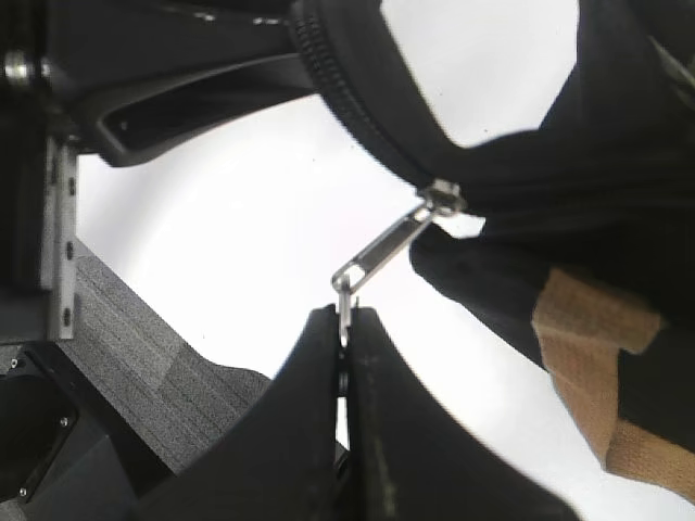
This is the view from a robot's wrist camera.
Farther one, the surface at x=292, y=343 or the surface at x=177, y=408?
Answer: the surface at x=177, y=408
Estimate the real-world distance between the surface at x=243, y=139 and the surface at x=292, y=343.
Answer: about 150 millimeters
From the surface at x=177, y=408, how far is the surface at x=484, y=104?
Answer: about 1252 millimeters
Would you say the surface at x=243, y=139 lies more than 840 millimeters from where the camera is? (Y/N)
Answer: N
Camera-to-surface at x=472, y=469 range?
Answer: about 64 millimeters
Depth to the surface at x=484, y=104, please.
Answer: about 312 millimeters
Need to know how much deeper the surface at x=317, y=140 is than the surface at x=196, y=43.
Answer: about 235 millimeters
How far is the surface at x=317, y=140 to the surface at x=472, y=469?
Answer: about 313 millimeters
